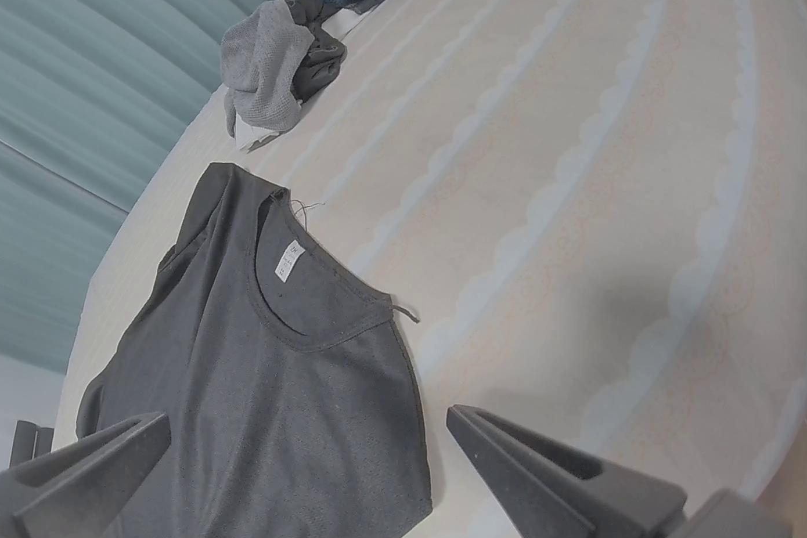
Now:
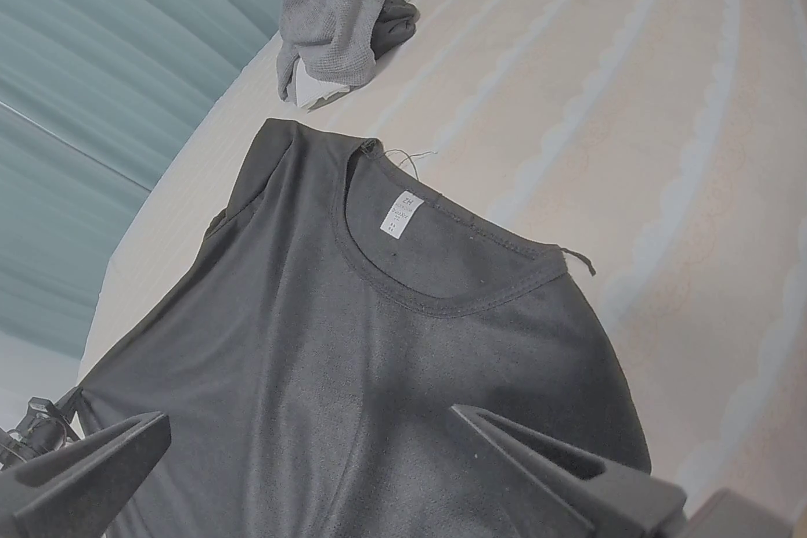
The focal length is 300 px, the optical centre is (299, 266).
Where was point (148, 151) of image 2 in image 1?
[125, 175]
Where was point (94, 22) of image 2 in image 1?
[71, 49]
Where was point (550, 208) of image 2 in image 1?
[394, 258]
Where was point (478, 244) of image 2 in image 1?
[337, 289]
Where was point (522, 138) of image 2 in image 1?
[388, 190]
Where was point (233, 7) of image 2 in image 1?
[205, 32]
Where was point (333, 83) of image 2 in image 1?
[263, 128]
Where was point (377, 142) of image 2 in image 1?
[285, 191]
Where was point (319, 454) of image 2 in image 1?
[218, 456]
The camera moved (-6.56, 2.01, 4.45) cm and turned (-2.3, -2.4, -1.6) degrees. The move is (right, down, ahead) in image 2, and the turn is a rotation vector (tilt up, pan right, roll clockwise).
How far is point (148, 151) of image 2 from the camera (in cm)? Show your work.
Match in image 1: (125, 175)
Lens distortion: too large to triangulate
Estimated depth ≈ 136.9 cm
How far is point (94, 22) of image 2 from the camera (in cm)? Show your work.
Match in image 1: (71, 49)
Lens distortion: too large to triangulate
Estimated depth ≈ 92.2 cm
